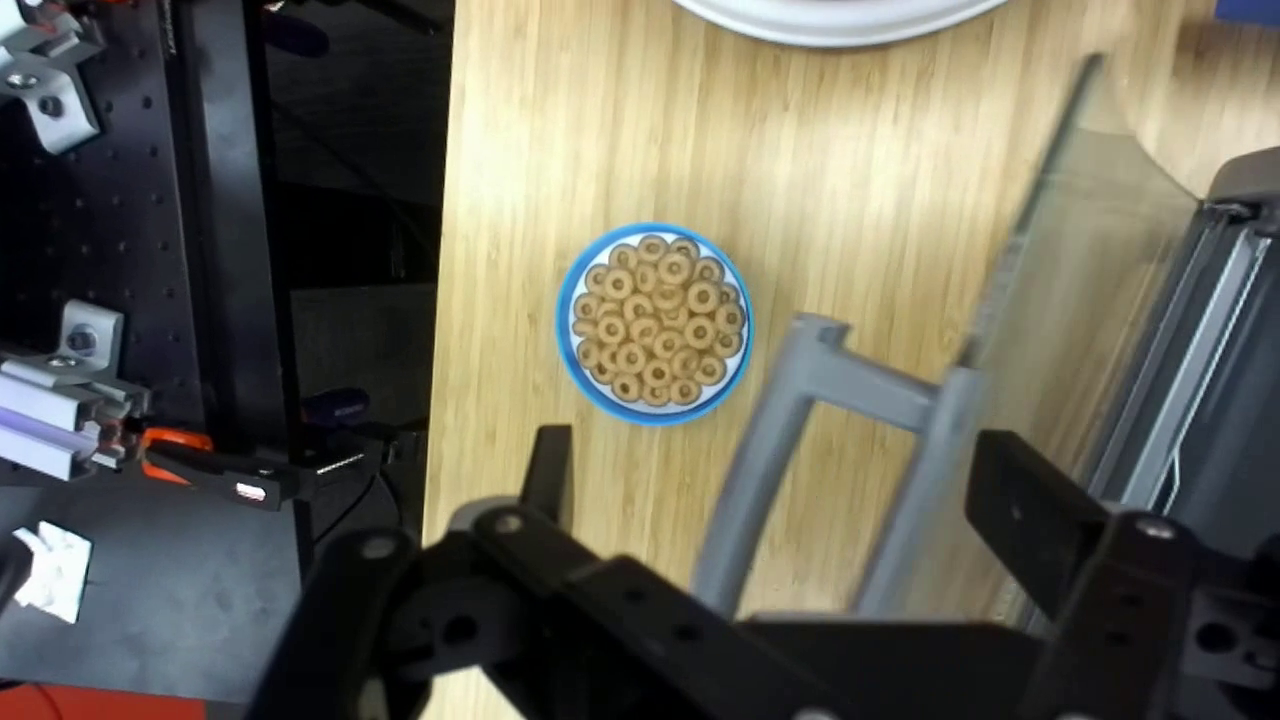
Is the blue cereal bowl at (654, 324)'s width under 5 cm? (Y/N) N.
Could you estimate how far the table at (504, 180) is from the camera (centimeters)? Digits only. 41.0
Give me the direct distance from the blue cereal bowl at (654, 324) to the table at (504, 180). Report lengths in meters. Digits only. 0.128
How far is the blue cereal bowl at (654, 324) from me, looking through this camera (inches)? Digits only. 14.1
